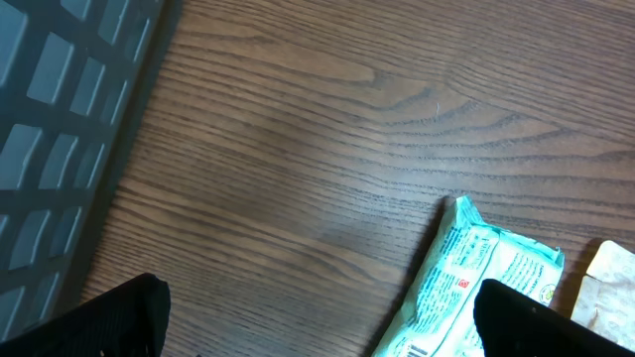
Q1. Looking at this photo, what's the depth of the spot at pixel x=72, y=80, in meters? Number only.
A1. 0.137

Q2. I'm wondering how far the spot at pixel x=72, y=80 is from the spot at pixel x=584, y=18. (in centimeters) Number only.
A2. 30.8

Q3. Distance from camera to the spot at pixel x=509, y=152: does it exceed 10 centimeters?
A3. Yes

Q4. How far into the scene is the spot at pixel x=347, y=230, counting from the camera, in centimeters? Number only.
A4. 21.3

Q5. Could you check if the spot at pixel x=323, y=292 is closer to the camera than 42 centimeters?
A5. Yes

